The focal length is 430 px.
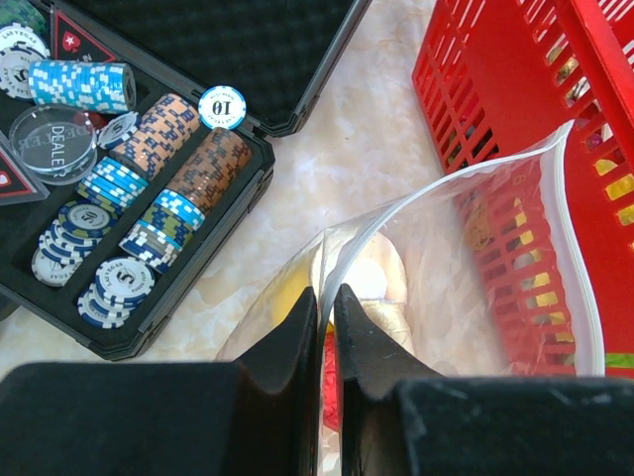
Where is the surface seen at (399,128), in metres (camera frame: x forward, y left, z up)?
(0.460, -0.089, 0.118)

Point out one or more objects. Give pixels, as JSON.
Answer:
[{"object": "whitish zipper", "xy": [578, 260]}]

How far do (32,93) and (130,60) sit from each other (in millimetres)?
82

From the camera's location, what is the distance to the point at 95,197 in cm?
31.3

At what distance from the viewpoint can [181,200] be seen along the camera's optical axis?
1.056 ft

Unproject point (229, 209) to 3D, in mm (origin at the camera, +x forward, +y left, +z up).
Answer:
(346, 70, 23)

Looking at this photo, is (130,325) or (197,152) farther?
(197,152)

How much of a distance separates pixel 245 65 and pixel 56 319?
0.250 m

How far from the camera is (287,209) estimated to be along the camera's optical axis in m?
0.408

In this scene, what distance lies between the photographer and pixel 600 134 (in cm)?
23.5

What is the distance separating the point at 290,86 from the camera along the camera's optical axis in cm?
36.9

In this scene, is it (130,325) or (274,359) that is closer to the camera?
(274,359)

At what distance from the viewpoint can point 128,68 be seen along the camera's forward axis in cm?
35.3

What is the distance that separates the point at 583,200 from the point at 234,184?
0.823 ft

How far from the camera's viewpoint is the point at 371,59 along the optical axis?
48.6 cm

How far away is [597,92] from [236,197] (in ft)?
0.833

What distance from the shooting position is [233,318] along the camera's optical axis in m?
0.368

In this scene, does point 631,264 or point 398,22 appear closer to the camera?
point 631,264
